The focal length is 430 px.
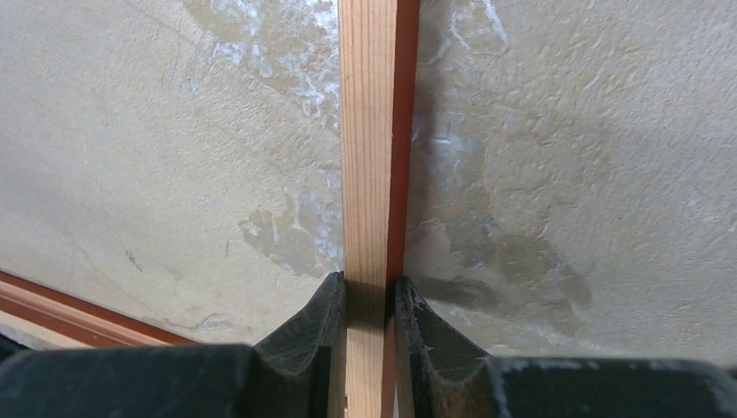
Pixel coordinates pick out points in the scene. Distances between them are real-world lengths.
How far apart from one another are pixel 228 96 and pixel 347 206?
5.9 cm

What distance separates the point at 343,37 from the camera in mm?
100

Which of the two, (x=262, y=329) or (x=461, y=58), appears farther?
(x=262, y=329)

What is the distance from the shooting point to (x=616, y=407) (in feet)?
0.099

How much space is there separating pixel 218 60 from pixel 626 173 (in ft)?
0.409

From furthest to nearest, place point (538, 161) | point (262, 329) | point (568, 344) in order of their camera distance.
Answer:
point (262, 329) → point (568, 344) → point (538, 161)

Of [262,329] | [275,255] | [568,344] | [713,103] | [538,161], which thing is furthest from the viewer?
[262,329]

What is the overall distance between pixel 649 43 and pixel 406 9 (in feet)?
0.180

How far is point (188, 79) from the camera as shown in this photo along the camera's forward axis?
0.479ft

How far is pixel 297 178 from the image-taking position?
0.148 meters

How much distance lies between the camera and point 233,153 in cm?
15.4

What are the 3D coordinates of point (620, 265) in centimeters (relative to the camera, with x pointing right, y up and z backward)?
(7.2, -1.6, -11.8)

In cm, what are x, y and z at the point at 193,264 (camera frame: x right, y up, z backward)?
(-7.9, -2.5, -19.3)

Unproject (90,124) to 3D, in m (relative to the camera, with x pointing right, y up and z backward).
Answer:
(-0.114, 0.035, -0.176)

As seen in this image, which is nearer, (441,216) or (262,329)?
(441,216)

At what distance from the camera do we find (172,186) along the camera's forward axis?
0.174 metres

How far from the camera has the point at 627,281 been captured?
0.391ft

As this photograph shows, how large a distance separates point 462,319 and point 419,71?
85 mm

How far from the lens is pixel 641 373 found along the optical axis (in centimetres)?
3.2

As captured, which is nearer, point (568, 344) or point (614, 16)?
point (614, 16)

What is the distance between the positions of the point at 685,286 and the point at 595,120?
0.054 metres

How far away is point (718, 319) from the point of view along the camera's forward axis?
0.374 feet

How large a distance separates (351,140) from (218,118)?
0.063 metres
